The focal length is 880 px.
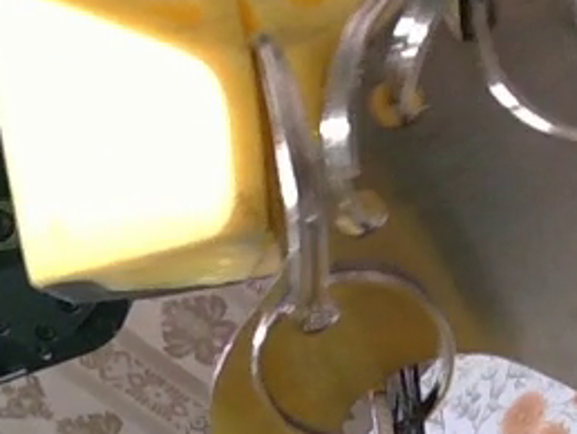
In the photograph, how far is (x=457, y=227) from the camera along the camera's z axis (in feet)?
0.273

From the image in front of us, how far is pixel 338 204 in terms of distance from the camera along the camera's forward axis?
0.075 m

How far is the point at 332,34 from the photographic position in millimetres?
76

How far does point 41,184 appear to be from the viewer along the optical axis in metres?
0.091

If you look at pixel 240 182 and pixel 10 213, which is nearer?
pixel 240 182

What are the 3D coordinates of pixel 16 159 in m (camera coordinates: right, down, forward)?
(-0.027, -0.006, 0.093)

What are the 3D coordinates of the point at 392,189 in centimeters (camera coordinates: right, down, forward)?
(1.0, -0.3, 8.4)

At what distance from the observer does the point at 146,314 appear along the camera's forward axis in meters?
0.761

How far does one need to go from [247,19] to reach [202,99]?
0.034ft

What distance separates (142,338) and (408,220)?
2.309ft

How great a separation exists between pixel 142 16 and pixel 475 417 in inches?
23.61

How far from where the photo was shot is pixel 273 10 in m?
0.078

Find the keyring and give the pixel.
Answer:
(282, 180)

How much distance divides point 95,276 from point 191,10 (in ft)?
0.096

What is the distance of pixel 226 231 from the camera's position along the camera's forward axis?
0.248 ft

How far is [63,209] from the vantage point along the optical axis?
0.295ft
